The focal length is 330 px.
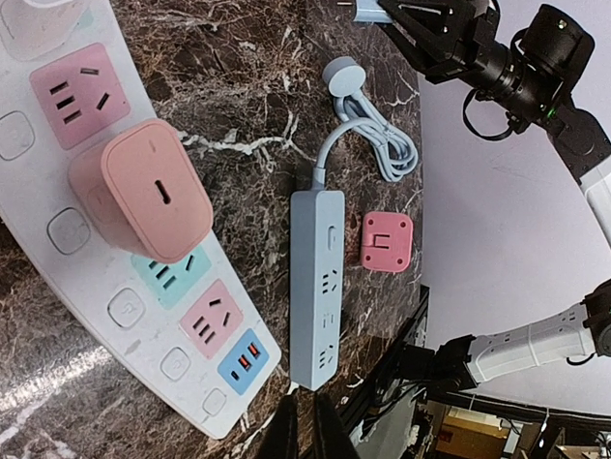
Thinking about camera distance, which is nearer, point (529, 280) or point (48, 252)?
point (48, 252)

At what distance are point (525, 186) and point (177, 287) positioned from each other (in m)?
0.627

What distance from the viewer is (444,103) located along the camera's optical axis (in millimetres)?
584

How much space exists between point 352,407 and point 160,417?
31.8 centimetres

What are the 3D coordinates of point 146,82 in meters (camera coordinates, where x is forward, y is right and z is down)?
(0.149, -0.083, -0.077)

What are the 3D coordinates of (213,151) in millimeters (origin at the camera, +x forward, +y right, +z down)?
(193, -56, -47)

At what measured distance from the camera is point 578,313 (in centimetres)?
33.1

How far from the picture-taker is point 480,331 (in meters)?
0.652

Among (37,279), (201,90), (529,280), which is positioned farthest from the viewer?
(529,280)

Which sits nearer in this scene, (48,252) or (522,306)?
(48,252)

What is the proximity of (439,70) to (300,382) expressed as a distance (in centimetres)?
31.3

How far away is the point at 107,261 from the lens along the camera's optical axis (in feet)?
0.382

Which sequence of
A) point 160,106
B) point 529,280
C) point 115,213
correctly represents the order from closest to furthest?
1. point 115,213
2. point 160,106
3. point 529,280

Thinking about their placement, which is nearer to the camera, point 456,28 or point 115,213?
point 115,213

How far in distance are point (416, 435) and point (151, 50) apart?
1.163 m

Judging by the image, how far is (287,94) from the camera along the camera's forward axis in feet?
0.806

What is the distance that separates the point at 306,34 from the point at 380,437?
663mm

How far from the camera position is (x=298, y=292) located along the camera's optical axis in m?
0.263

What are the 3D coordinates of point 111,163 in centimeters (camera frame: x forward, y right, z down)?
(7.7, -5.2, -1.8)

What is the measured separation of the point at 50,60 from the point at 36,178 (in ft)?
0.144

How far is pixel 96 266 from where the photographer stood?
11.2 centimetres

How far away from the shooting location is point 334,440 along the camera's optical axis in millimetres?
65

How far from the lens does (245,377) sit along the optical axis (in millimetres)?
190
